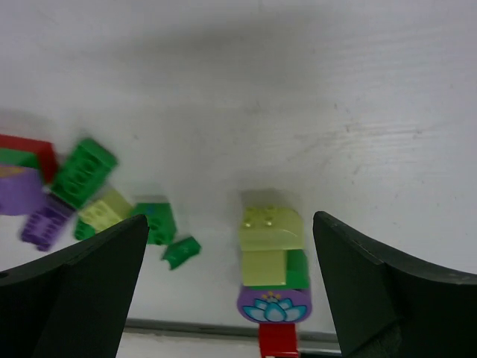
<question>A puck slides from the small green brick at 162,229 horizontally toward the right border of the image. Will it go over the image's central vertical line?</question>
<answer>yes</answer>
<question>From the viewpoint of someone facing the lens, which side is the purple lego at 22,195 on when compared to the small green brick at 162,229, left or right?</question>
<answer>right</answer>
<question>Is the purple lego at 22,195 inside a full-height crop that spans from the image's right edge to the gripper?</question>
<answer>no</answer>
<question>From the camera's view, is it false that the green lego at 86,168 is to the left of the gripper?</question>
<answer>no</answer>
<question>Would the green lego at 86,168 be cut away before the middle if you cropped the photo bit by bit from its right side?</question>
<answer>no</answer>
